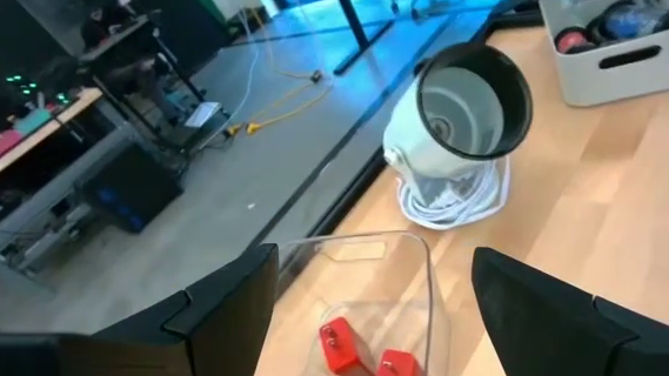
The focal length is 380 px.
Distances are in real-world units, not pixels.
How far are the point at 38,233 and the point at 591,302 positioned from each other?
11.421 feet

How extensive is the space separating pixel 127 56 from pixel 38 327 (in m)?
1.968

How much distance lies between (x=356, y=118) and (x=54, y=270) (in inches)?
98.83

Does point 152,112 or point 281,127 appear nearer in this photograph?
point 281,127

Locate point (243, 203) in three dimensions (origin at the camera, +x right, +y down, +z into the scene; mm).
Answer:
(-553, 98, 2334)

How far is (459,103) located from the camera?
0.427 metres

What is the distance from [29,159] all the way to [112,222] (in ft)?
2.034

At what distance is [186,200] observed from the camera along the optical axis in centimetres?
269.1

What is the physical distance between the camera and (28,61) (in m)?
2.897

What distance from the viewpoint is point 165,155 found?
3099 millimetres

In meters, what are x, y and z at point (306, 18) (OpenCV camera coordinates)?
(-0.325, -1.961, 4.424)

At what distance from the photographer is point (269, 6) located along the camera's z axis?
4852mm

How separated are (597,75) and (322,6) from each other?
4513mm

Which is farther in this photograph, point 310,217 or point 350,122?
point 350,122

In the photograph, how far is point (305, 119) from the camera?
2.755 m

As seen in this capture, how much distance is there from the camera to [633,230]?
0.347m

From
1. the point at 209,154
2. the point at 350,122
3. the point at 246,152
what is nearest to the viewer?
the point at 350,122

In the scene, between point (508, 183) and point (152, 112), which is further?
point (152, 112)

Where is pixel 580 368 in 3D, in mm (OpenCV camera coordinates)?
(42, 31, 64)

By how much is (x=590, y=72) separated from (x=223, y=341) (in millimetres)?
519

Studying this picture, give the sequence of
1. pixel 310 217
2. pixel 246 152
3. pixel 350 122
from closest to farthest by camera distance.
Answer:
pixel 310 217 < pixel 350 122 < pixel 246 152

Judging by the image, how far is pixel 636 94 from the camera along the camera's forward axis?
453mm

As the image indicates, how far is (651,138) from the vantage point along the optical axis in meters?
0.406
